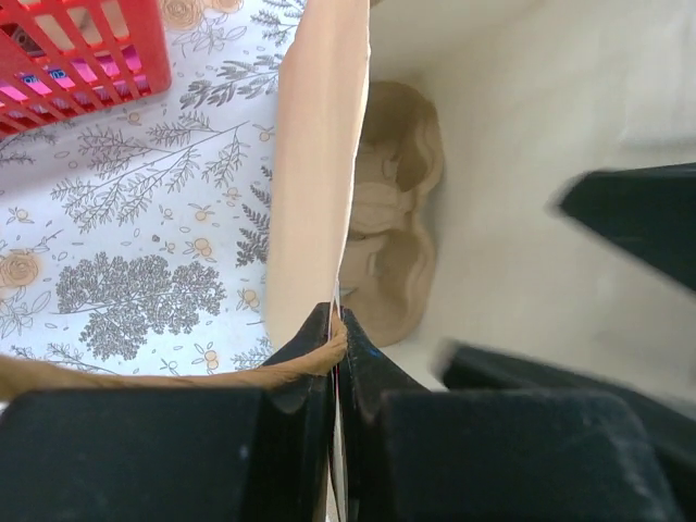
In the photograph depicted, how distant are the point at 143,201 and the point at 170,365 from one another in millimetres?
140

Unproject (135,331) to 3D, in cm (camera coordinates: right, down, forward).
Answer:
(-17.0, 5.5, 35.4)

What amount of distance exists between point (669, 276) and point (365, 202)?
222 millimetres

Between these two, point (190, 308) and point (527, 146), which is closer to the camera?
point (527, 146)

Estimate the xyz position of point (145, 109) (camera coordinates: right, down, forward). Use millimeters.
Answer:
(-162, -130, 353)

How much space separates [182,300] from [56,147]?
0.520 ft

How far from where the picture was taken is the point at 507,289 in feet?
0.85

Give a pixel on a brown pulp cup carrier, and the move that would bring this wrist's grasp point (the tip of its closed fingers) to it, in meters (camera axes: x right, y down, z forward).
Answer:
[397,218], offset (0.045, -0.053, 0.170)

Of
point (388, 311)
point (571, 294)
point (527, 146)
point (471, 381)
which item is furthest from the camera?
point (388, 311)

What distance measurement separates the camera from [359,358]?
9.5cm

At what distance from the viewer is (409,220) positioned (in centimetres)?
31.6

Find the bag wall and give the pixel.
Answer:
(315, 163)

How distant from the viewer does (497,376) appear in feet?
0.25

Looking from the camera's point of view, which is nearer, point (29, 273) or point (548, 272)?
point (548, 272)

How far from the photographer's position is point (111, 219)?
34.9 centimetres

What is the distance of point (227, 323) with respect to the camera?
36.9 centimetres

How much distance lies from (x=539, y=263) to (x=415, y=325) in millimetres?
99

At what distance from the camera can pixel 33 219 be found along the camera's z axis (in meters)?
0.34

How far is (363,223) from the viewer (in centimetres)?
31.8
